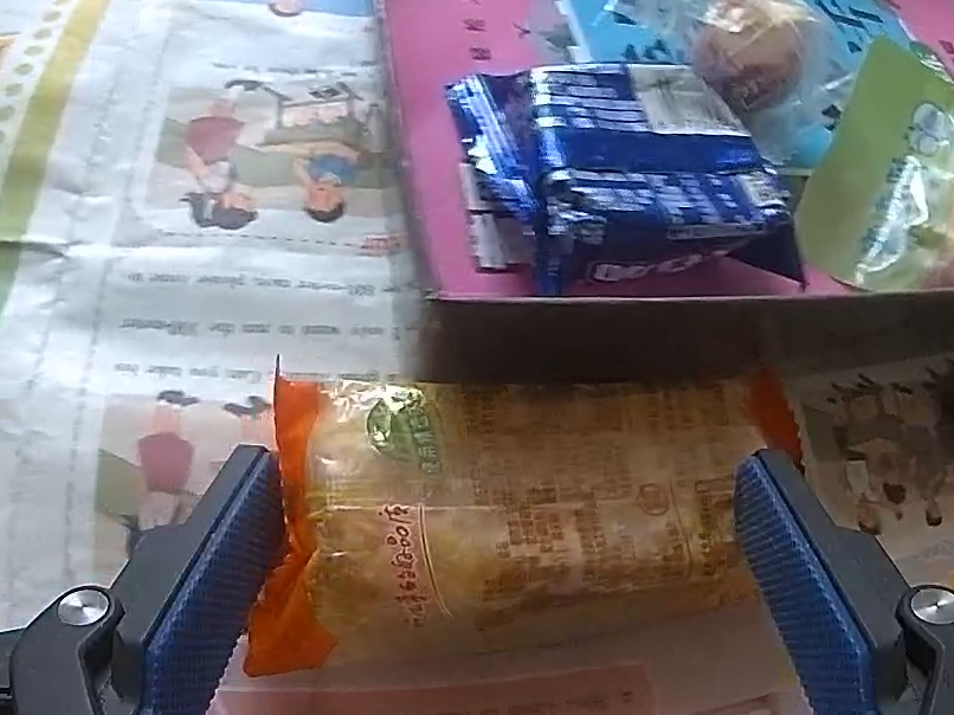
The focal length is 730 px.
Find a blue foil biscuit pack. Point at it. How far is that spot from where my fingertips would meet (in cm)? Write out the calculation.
Where the fingertips would meet: at (517, 456), depth ≈ 13.1 cm
Blue foil biscuit pack: at (627, 173), depth ≈ 14.6 cm
Forward = object depth − fingertip depth = 14.6 − 13.1 = 1.5 cm
Right of the fingertips ≈ 2.2 cm
Down from the fingertips ≈ -5.3 cm
Total distance = √(forward² + right² + down²) = √(1.5² + 2.2² + (-5.3)²) = 5.9 cm
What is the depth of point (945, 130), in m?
0.187
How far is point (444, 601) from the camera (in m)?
0.101
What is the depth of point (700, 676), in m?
0.122
